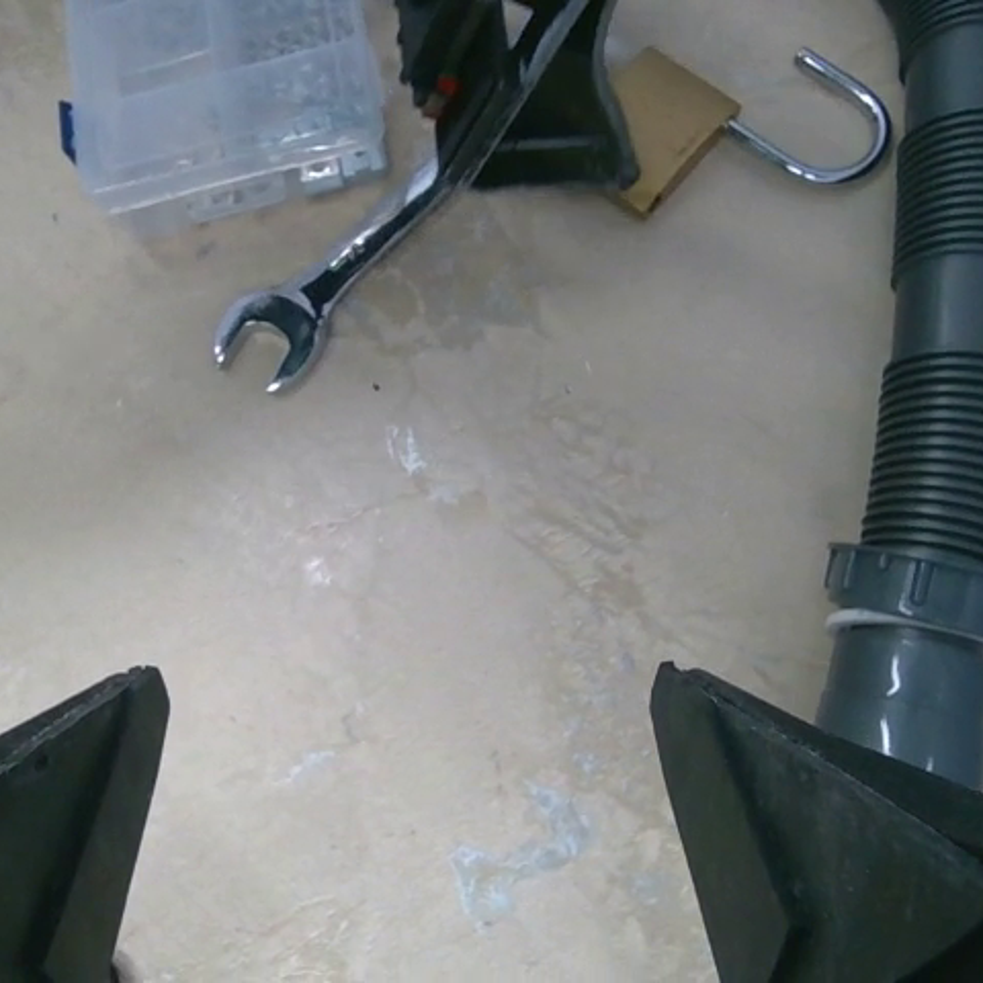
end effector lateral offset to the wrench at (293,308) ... 5.1 centimetres left
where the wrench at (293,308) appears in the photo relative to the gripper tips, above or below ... above
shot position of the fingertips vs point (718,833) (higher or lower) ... higher
